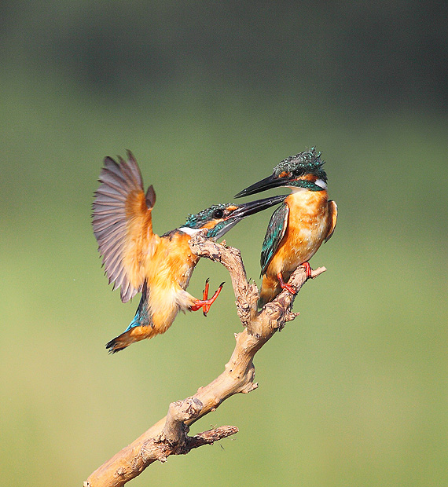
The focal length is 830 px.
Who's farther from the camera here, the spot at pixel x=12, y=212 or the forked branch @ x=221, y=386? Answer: spot at pixel x=12, y=212
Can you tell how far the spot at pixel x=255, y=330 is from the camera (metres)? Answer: 0.584
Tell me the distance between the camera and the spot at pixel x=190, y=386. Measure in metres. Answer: 0.830
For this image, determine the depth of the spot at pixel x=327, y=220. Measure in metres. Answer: 0.645
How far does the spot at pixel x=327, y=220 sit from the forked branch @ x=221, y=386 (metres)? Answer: 0.151
